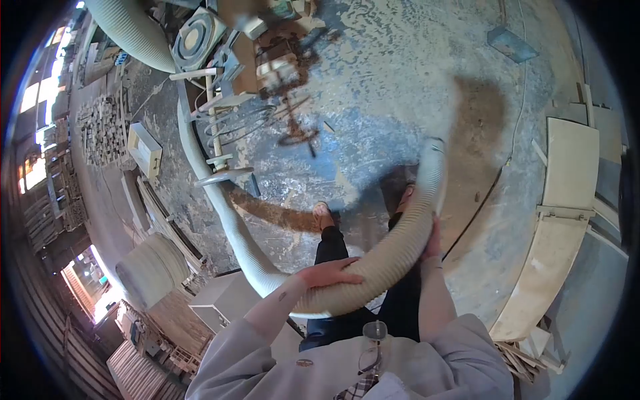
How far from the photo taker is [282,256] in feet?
4.959

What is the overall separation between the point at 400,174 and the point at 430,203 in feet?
1.588

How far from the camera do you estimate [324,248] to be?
1.131 metres

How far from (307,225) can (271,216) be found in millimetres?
260

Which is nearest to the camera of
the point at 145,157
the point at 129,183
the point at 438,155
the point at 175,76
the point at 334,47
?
the point at 175,76

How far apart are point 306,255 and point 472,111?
55.93 inches

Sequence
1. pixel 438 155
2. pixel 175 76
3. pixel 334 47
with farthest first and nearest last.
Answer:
pixel 334 47
pixel 438 155
pixel 175 76

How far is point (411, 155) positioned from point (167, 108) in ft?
6.405

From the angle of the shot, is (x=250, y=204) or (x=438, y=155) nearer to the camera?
(x=438, y=155)

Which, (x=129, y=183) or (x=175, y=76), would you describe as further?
(x=129, y=183)

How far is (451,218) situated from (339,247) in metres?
0.677

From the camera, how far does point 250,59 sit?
56.3cm

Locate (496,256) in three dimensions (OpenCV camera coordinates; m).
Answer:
(1.247, 0.394, 1.023)

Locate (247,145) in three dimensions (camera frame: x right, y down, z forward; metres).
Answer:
(-0.471, -0.362, 1.231)

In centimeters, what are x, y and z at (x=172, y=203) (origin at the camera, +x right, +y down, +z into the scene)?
(-150.3, 1.8, 167.3)

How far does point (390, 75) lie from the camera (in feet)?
2.840

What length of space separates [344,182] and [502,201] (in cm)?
103.9

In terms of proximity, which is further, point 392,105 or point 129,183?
point 129,183

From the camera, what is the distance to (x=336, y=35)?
84.2 cm

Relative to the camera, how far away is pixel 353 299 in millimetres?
480

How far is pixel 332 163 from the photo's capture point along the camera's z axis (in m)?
1.127

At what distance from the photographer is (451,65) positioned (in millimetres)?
746

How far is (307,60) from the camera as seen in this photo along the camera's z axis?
0.934m
